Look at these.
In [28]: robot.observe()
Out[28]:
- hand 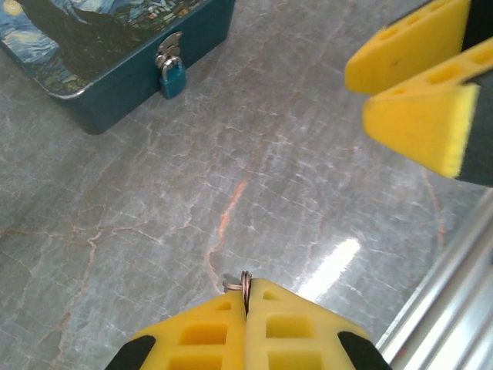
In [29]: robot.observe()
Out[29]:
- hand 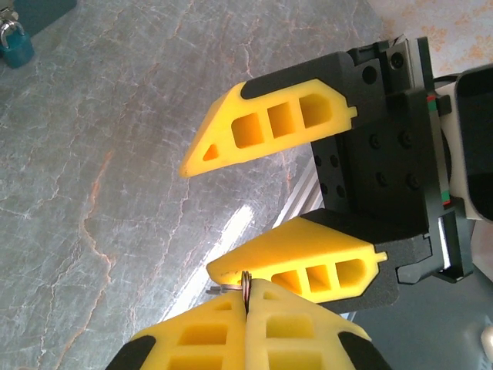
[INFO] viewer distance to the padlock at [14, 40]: 23.9 centimeters.
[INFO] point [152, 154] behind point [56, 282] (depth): 5.9 centimeters.
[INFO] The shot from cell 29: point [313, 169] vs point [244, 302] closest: Point [244, 302].
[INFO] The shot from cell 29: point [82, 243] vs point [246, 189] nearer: Point [82, 243].
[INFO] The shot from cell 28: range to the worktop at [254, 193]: 27.7 centimeters.
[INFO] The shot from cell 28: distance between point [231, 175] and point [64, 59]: 15.1 centimeters.
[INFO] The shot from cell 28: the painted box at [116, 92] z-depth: 22.0 centimeters.
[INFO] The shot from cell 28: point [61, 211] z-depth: 24.0 centimeters.
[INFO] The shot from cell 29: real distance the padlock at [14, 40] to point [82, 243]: 17.3 centimeters.
